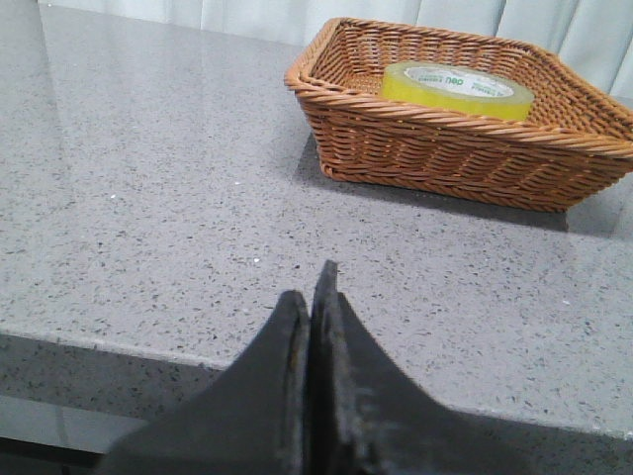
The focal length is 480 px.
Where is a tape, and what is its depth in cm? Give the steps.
Pixel: (413, 88)
Opposite edges: (384, 75), (531, 102)
Apparent size = √((531 − 384)² + (102 − 75)²) = 149 px
Actual size ≈ 10.3 cm
Distance from the camera = focal length × actual size ÷ apparent size = 480 × 10.3 ÷ 149 = 33.2 cm
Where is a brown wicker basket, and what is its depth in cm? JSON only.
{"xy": [544, 162], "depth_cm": 29.4}
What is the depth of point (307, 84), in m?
0.289
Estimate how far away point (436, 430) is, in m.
0.058
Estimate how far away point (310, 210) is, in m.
0.298
